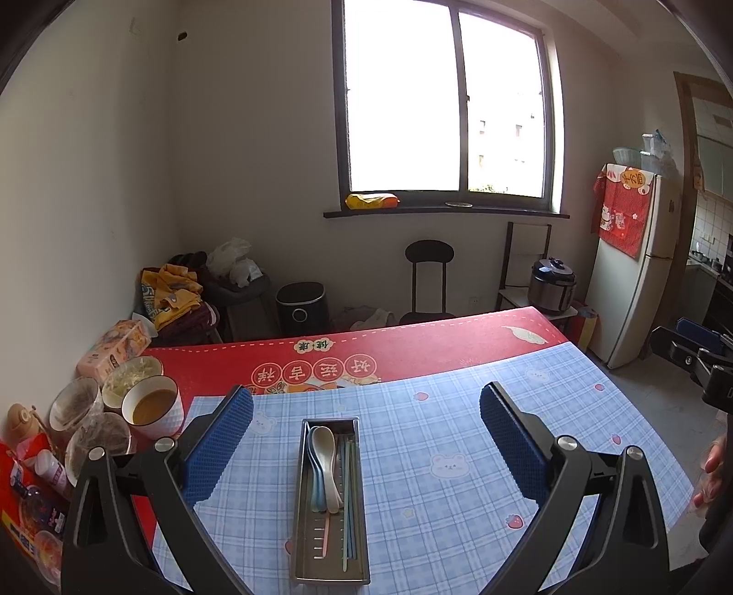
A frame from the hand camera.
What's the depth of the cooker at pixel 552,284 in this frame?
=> 122.6 centimeters
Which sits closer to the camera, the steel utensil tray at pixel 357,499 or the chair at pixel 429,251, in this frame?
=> the steel utensil tray
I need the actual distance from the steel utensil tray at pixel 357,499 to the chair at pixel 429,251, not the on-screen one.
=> 120.6 centimeters
